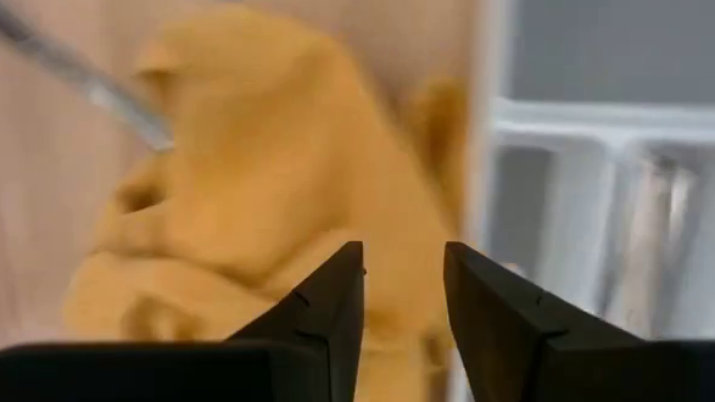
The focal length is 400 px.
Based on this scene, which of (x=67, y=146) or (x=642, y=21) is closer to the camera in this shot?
(x=642, y=21)

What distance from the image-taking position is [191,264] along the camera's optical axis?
20.3 centimetres

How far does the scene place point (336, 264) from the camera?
8.9cm

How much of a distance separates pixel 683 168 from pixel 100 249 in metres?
0.321

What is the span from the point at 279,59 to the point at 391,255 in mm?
105

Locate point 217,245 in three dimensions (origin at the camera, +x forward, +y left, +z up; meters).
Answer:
(0.202, 0.070, -0.022)

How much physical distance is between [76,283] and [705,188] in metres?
0.349

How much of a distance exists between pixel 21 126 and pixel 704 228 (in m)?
0.397

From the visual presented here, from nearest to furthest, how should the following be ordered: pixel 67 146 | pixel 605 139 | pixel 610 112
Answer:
pixel 605 139
pixel 610 112
pixel 67 146

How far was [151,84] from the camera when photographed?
0.199 m

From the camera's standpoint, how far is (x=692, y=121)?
0.194 metres

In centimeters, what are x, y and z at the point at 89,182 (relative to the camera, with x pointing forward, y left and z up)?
(26.4, 17.6, 1.2)

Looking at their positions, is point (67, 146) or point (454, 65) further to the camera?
point (67, 146)

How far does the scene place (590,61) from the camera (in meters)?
0.198

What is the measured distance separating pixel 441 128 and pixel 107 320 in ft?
0.686

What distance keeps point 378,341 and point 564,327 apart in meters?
0.121

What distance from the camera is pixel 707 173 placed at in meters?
0.182

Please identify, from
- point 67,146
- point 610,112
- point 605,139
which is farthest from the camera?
point 67,146

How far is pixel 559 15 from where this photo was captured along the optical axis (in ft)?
0.643

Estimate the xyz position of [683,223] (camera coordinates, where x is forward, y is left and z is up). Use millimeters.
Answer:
(193, -163, -11)

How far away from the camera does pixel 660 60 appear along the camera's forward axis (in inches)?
7.61

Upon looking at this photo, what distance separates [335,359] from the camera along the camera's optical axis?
6.2 cm
